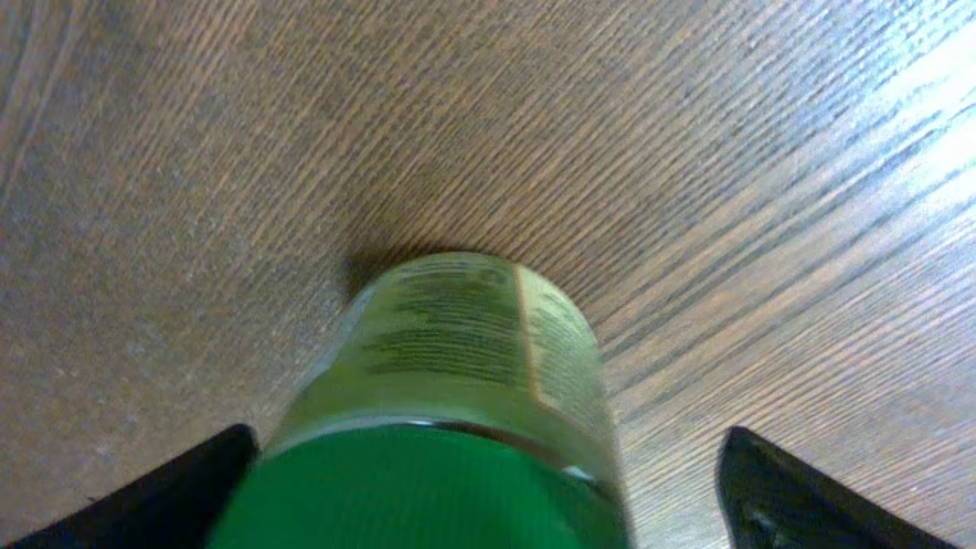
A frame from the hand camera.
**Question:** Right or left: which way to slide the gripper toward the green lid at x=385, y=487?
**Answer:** Left.

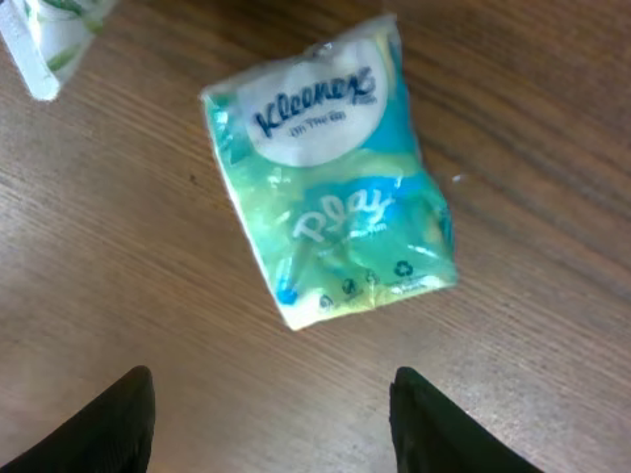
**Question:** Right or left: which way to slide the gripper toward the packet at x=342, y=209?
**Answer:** Right.

